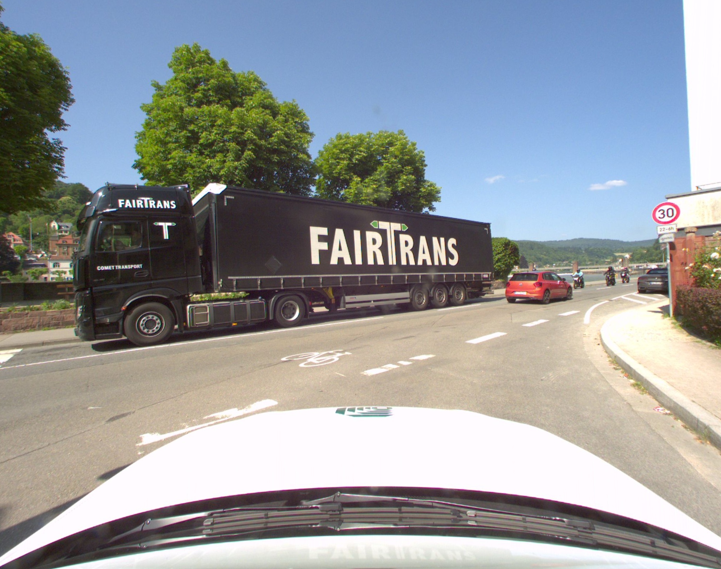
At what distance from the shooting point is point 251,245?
9.78 meters

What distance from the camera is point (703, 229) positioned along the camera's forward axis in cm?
920

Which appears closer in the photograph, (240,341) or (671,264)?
(240,341)

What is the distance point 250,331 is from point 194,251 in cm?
270

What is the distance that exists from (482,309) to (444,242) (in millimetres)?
3501

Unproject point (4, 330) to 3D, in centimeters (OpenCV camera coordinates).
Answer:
(-1129, 142, 1100)

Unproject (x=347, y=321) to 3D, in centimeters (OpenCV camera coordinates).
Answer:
(-45, 118, 1138)

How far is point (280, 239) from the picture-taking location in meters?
10.3

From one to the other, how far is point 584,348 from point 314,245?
772cm

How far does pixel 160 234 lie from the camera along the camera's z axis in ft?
28.5

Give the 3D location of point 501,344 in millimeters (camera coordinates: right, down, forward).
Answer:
(2896, 1204, 7207)

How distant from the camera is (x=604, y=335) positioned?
7407 millimetres

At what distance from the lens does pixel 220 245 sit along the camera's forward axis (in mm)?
9313

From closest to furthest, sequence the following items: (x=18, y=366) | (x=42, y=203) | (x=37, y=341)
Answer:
(x=18, y=366), (x=37, y=341), (x=42, y=203)

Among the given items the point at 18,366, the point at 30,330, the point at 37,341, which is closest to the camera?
the point at 18,366

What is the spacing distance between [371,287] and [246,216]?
546 centimetres

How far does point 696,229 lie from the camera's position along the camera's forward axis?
29.8 ft

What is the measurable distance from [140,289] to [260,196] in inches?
155

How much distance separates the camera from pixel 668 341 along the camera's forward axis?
20.6ft

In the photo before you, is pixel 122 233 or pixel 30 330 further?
pixel 30 330

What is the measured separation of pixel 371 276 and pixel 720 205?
9.78 meters

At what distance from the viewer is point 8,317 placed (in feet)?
36.3
